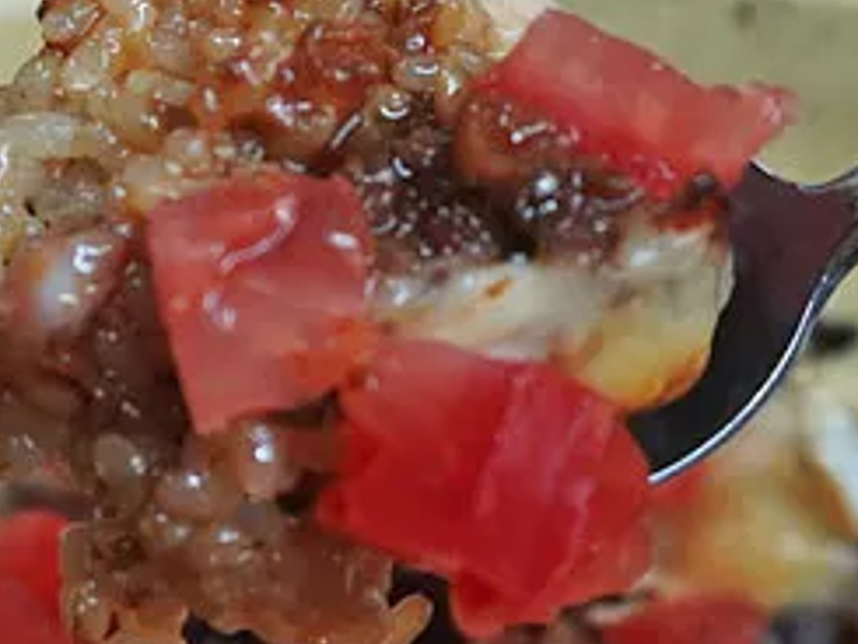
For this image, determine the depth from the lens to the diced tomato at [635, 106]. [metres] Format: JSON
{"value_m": 0.221}
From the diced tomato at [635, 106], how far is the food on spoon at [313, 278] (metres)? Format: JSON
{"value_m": 0.028}
